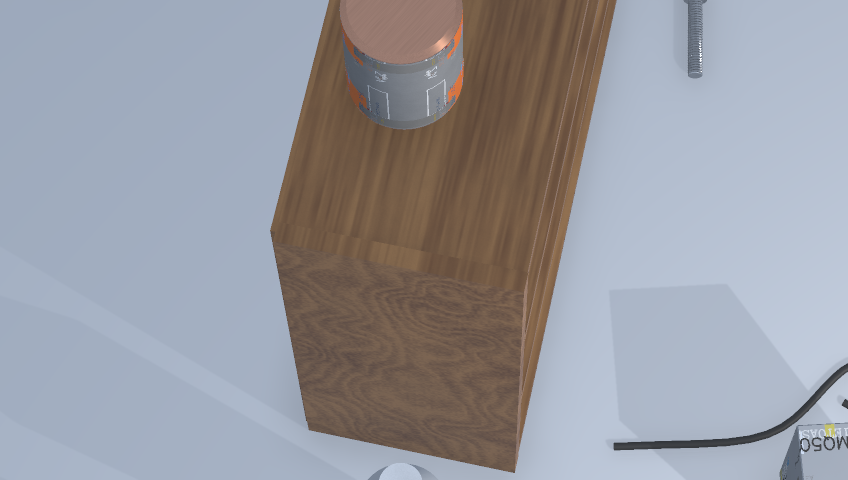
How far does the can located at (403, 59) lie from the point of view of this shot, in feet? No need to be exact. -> 6ft
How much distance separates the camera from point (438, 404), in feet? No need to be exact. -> 7ft
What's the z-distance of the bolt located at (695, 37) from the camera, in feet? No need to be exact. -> 7ft
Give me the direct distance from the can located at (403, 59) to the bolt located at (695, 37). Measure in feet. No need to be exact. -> 2ft
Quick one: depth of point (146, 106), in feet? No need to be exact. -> 7ft
